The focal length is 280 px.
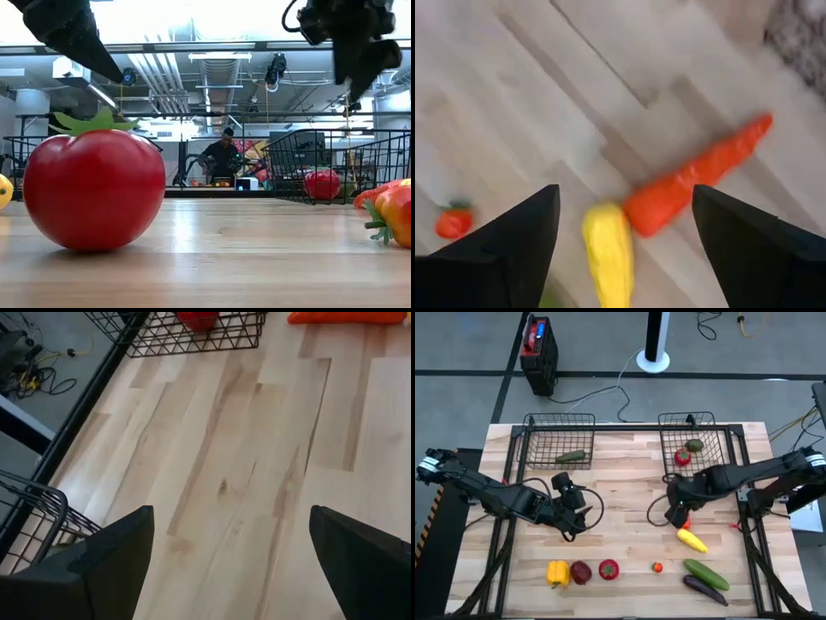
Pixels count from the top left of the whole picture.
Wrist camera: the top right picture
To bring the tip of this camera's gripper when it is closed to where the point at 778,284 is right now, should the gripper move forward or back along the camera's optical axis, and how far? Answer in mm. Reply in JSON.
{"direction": "back", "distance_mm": 45}

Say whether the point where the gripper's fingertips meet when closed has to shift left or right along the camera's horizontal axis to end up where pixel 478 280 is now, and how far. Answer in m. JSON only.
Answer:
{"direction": "left", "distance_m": 0.030}

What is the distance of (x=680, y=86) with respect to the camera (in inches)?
9.47

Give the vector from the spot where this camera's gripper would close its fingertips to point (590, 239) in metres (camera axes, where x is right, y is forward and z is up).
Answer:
(-0.030, 0.122, -0.053)

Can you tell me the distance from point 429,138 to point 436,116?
0.078ft

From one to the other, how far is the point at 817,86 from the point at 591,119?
18.7cm

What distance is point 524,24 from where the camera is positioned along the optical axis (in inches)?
9.64

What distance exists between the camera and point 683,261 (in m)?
0.262

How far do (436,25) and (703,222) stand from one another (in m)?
0.293

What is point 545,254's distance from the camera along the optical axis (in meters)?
0.086

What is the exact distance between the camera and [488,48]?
25.1 centimetres

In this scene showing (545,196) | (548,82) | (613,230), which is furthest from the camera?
(548,82)

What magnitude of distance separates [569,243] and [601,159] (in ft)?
0.292

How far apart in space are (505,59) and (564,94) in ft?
0.209

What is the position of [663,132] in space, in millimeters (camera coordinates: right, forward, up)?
(37, 247, 18)

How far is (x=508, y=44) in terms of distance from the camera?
249 mm

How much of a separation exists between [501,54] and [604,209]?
0.552 feet

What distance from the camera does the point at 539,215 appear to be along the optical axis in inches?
3.11

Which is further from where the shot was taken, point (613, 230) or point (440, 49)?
point (440, 49)

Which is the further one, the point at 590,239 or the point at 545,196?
the point at 590,239

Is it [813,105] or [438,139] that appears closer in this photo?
[813,105]

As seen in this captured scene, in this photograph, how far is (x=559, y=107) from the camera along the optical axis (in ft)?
0.828

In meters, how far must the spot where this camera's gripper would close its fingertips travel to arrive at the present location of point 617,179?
0.147

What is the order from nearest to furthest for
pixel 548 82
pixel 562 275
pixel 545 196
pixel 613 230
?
pixel 545 196 < pixel 613 230 < pixel 548 82 < pixel 562 275

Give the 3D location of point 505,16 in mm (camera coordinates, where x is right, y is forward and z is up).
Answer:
(-103, 245, 124)

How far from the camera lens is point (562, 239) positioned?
0.885 feet

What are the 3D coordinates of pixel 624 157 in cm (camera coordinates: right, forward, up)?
(0.3, 25.3, -0.3)
